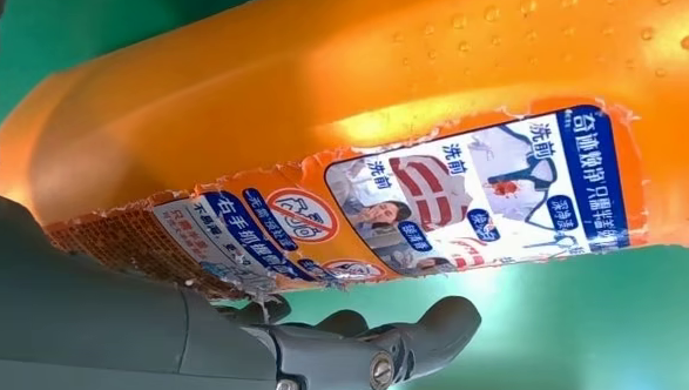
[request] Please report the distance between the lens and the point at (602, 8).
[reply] 3 in.
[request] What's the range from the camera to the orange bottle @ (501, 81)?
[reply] 3 in.
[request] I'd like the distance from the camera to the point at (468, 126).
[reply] 3 in.
